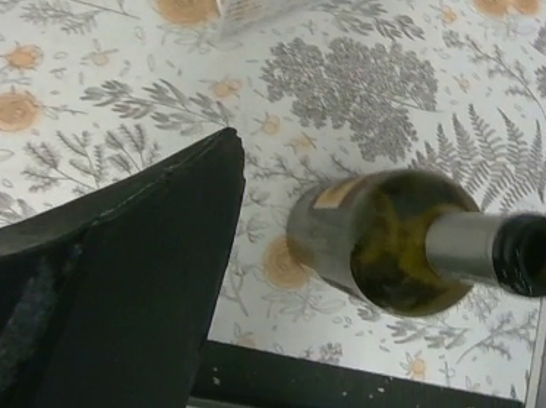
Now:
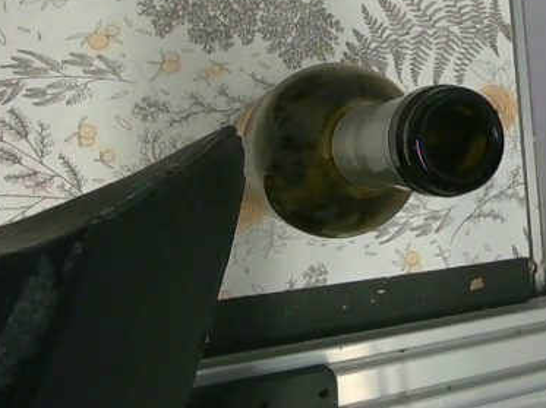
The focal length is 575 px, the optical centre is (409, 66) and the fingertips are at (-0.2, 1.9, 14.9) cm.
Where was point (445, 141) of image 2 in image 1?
[532, 255]
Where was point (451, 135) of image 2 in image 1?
[538, 253]
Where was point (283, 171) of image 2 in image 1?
[369, 244]
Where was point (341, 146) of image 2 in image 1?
[436, 239]
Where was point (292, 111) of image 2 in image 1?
[390, 199]
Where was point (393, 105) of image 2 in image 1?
[491, 217]
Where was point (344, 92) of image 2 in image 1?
[435, 196]
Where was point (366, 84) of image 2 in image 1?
[451, 193]
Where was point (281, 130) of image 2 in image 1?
[378, 212]
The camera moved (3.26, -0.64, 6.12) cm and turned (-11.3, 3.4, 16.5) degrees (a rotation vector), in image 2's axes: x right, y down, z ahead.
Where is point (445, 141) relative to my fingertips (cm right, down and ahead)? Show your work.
Match in image 1: (532, 255)
Lens distortion: small
With the camera's turn undone = (532, 255) rotated by (11.3, -3.4, -16.5) degrees = (523, 100)
Parallax in x = 523 - 445 = 78 px
Pixels from centre = 523 - 409 = 114 px
Depth = (focal length · move right - pixels from centre · move ahead) / parallax = (575 · 3.26 - 114 · 6.12) / 78 = (1874.5 - 697.68) / 78 = 1176.82 / 78 = 15.1 cm
Right of the camera = (x - centre x) · depth / focal length = (445 - 409) · 15.1 / 575 = 0.9 cm
Down from the camera = (y - centre y) · depth / focal length = (141 - 66) · 15.1 / 575 = 2.0 cm
Offset = (right, down, depth) - fingertips = (0.9, 2.0, 15.1) - (-0.2, 1.9, 14.9) = (1.1, 0.1, 0.2) cm
Between the fingers? yes
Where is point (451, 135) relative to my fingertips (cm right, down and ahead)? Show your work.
Match in image 1: (538, 253)
Lens distortion: small
With the camera's turn undone = (538, 253) rotated by (11.3, -3.4, -16.5) degrees = (528, 97)
Parallax in x = 528 - 451 = 77 px
Pixels from centre = 528 - 409 = 119 px
Depth = (focal length · move right - pixels from centre · move ahead) / parallax = (575 · 3.26 - 119 · 6.12) / 77 = (1874.5 - 728.28) / 77 = 1146.22 / 77 = 14.9 cm
Right of the camera = (x - centre x) · depth / focal length = (451 - 409) · 14.9 / 575 = 1.1 cm
Down from the camera = (y - centre y) · depth / focal length = (135 - 66) · 14.9 / 575 = 1.8 cm
Offset = (right, down, depth) - fingertips = (1.1, 1.8, 14.9) - (-0.2, 1.9, 14.9) = (1.3, -0.1, 0.0) cm
Between the fingers? yes
